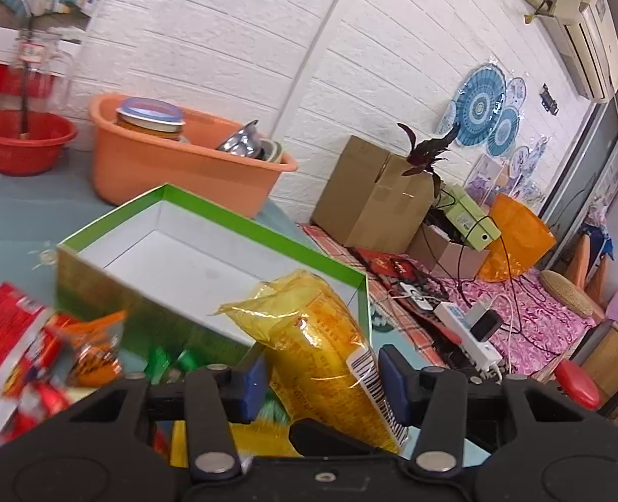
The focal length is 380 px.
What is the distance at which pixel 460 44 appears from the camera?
2.941ft

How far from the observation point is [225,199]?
53.2cm

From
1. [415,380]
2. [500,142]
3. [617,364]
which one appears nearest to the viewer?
[415,380]

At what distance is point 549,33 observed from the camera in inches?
40.73

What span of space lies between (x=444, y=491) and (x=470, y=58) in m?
1.182

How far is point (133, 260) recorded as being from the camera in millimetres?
388

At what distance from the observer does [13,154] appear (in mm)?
386

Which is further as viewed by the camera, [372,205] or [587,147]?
[587,147]

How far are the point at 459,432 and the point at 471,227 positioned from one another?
1.030 metres

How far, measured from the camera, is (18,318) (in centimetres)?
21.6

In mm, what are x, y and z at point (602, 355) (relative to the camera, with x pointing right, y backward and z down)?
(1899, -1809, 667)

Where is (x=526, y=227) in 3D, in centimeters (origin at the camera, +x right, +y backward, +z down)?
(76.9, -116.9, -8.8)

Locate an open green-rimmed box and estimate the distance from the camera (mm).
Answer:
(196, 241), 460 mm

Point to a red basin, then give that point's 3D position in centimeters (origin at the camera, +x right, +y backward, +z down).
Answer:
(22, 141), at (-38.8, -38.0, -15.1)

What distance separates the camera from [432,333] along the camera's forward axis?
0.711 meters

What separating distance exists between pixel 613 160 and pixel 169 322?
3.148 meters

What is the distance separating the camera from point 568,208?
2120 mm

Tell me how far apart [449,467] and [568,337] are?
4.970ft

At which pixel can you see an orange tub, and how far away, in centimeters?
(165, 171), 45.6 centimeters

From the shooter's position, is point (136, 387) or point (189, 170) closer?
point (136, 387)
